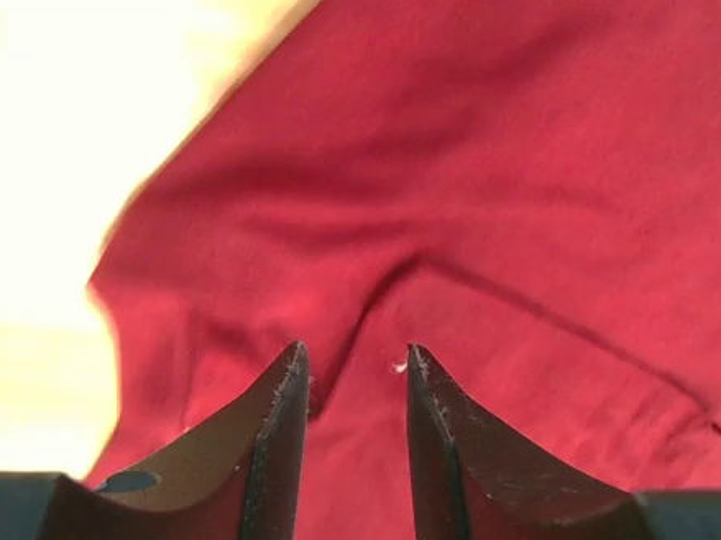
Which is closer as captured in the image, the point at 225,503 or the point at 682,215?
the point at 225,503

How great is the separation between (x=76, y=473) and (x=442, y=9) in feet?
0.698

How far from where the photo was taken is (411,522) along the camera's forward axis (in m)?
0.293

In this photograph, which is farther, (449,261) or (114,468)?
(114,468)

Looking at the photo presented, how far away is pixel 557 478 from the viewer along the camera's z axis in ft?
0.258

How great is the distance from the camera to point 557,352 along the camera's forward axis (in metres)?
0.247

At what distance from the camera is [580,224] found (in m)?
0.218

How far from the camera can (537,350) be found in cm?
24.5

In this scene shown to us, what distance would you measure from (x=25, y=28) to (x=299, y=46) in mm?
69

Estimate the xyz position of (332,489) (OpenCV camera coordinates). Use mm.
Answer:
(-12, 93, 269)

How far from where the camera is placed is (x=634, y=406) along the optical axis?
0.894 feet

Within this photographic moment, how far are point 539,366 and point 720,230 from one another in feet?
0.270

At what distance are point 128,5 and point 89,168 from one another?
0.047m

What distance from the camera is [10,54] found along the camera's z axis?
0.161 metres

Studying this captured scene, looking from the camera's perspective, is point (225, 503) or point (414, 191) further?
point (414, 191)

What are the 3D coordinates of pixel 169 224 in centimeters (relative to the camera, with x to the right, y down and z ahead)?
(-5.4, -1.3, 18.3)

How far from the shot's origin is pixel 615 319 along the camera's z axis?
0.246 meters

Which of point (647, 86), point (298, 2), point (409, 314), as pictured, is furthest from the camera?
point (409, 314)

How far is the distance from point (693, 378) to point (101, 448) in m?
0.245

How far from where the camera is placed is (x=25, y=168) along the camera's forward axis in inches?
7.02

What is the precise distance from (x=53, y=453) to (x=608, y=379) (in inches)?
8.64

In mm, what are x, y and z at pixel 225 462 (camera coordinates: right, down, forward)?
(-17, 25, 83)

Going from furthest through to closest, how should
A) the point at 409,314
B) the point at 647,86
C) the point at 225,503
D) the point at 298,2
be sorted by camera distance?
the point at 409,314, the point at 647,86, the point at 298,2, the point at 225,503
